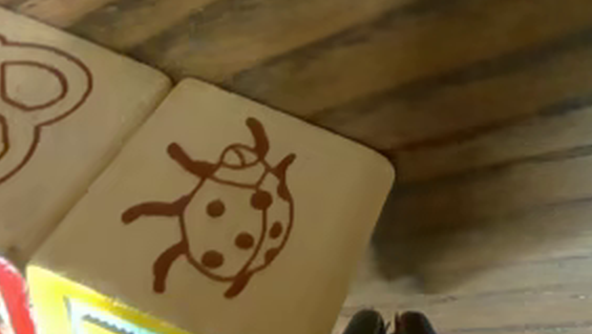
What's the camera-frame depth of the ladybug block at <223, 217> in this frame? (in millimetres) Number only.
77
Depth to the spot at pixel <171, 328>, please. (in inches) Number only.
2.8
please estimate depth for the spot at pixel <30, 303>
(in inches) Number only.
3.1
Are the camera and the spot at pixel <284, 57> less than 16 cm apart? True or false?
True.
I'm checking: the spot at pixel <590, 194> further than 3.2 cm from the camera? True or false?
True.
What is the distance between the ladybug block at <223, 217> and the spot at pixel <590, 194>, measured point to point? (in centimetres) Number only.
4.2
